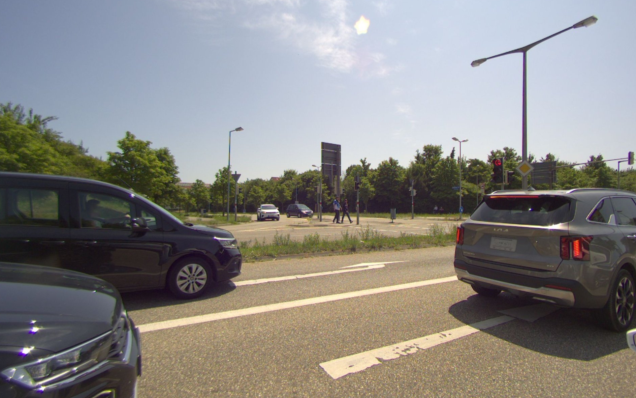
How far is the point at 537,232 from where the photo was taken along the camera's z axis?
398 cm

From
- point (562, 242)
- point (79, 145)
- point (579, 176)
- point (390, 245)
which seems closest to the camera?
point (562, 242)

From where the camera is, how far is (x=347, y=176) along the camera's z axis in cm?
7296

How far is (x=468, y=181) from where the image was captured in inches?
2267

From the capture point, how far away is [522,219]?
13.9ft

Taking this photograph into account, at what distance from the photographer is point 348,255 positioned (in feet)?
29.1

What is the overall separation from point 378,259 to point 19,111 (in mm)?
38275

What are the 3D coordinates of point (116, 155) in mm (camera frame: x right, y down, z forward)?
(-16480, -3411, 27324)

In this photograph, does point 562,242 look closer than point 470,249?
Yes

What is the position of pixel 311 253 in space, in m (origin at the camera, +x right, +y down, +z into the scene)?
(-0.17, 1.46, 9.18)

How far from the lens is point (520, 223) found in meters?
4.14

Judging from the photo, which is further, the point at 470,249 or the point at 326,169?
the point at 326,169

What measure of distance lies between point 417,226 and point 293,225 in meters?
7.58

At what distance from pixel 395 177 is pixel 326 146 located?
33.6m

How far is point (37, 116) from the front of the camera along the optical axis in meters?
32.0

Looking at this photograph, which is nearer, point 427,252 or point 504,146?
point 427,252

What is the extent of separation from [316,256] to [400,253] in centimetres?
255

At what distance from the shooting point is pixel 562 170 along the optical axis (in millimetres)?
56984

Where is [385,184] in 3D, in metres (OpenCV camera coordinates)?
(12.30, -2.55, 60.36)

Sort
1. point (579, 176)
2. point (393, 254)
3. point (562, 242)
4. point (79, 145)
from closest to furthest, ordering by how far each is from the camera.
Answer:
point (562, 242) < point (393, 254) < point (79, 145) < point (579, 176)

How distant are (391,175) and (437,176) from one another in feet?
26.7

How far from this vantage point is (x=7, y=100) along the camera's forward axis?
3029cm

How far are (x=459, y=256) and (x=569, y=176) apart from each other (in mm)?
65169
